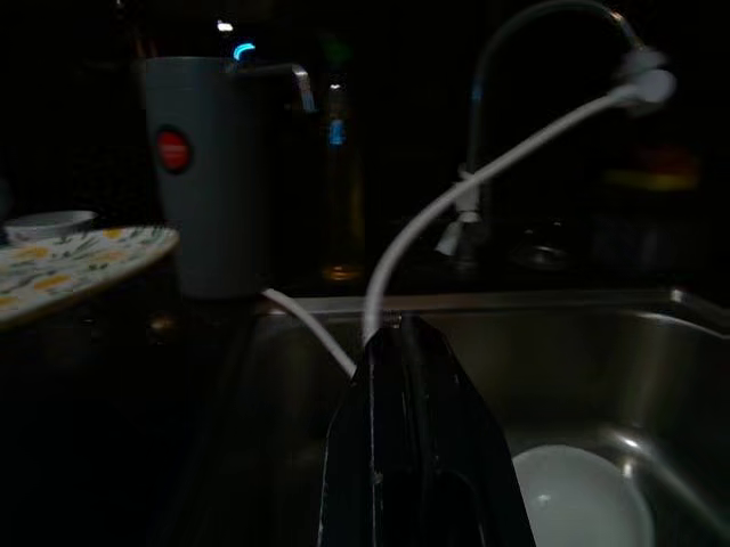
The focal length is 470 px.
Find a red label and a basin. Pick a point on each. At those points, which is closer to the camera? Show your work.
Red label: at (173, 148), depth ≈ 43.7 cm
Basin: at (614, 375), depth ≈ 55.3 cm
Depths: 43.7 < 55.3
Answer: red label
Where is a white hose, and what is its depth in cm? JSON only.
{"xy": [280, 299], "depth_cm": 51.8}
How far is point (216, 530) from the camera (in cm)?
28.0
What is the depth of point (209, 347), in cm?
41.0
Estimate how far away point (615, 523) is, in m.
0.431
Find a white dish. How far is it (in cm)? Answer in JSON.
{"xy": [582, 504], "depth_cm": 46.0}
